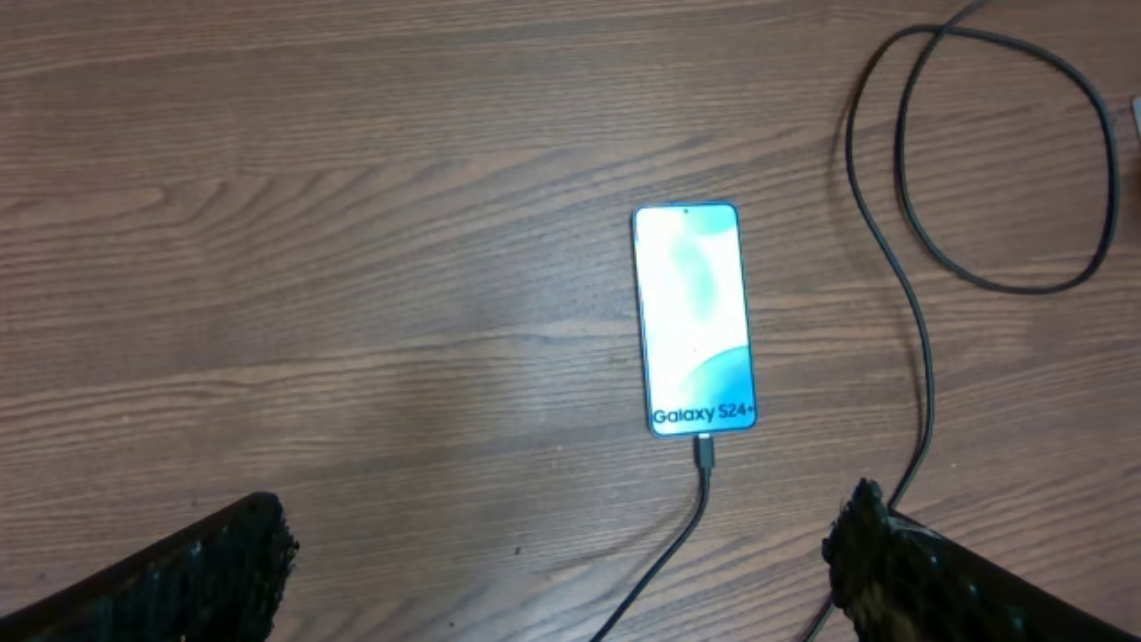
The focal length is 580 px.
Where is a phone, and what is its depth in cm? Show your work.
Position in the image: (687, 234)
Edge pixels: (685, 206), (704, 432)
Size in the image = √((704 - 685)² + (432 - 206)²) = 227 px
True size ≈ 15.5 cm
Depth = focal length × true size / size in the image = 580 × 15.5 / 227 = 39.6 cm
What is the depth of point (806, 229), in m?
0.42
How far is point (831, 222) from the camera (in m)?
0.42
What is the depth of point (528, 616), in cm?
37.8
